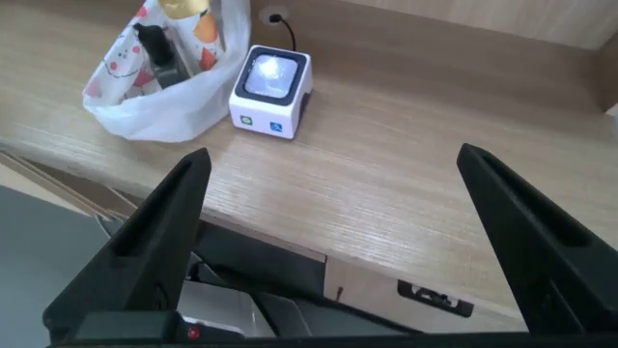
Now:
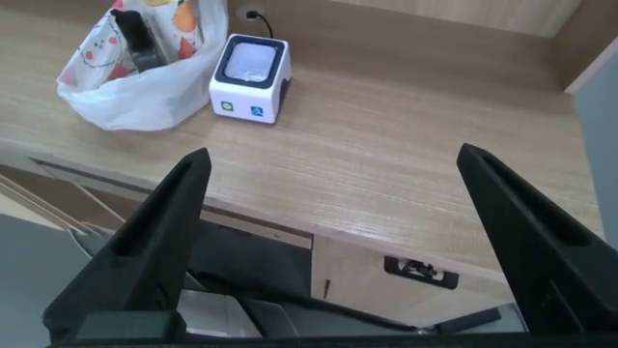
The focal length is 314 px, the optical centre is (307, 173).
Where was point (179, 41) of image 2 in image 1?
[200, 51]
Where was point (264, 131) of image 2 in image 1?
[282, 147]
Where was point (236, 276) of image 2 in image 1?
[251, 271]
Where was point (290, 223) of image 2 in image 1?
[304, 244]
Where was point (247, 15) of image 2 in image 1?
[270, 19]
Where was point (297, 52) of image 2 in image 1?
[321, 61]
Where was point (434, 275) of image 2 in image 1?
[448, 304]
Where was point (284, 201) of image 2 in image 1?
[299, 222]
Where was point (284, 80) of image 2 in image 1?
[304, 94]
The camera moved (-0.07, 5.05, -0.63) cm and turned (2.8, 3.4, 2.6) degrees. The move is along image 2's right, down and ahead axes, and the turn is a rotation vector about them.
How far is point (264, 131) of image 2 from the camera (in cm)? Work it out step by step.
Match in image 1: (282, 147)
Lens distortion: small
Without the rotation = (282, 147) rotated by (-2.8, -3.4, -2.6) degrees = (262, 164)
Disparity in y = 164 − 131 = 33 px
Pixels from centre = 164 − 173 = -9 px
Depth = (focal length × move down − pixels from centre × move ahead) / disparity = (314 × 5.05 − (-9) × (-0.63)) / 33 = (1585.7 − 5.67) / 33 = 1580.03 / 33 = 47.9 cm
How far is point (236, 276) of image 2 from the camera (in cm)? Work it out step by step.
Match in image 1: (251, 271)
Lens distortion: small
Without the rotation = (251, 271) rotated by (-2.8, -3.4, -2.6) degrees = (235, 292)
Disparity in y = 292 − 276 = 16 px
Pixels from centre = 292 − 173 = 119 px
Depth = (focal length × move down − pixels from centre × move ahead) / disparity = (314 × 5.05 − 119 × (-0.63)) / 16 = (1585.7 − (-74.97)) / 16 = 1660.67 / 16 = 103.8 cm
